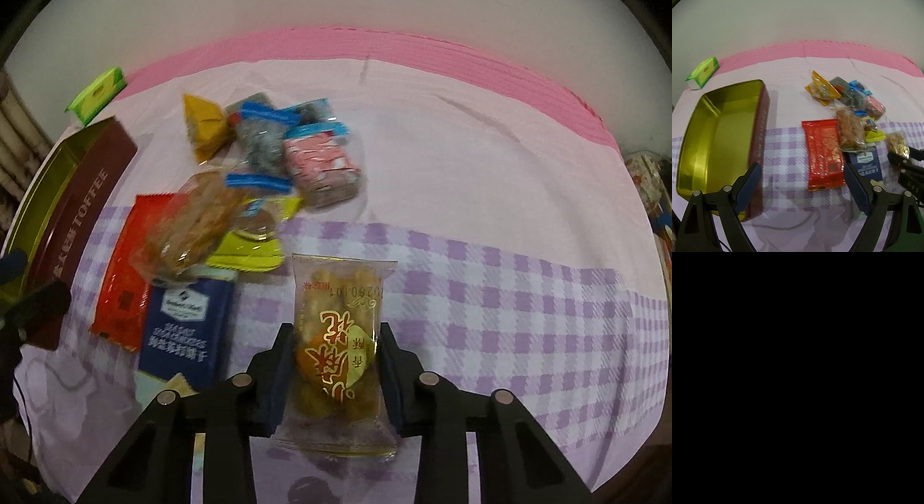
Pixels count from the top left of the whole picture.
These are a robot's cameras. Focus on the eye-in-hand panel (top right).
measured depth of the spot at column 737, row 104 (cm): 24.5
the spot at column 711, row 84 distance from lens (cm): 31.7
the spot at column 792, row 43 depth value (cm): 39.3
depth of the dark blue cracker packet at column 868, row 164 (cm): 15.3
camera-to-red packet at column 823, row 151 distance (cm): 17.5
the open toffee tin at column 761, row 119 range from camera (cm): 18.6
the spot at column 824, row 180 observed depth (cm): 15.5
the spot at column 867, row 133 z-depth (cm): 17.7
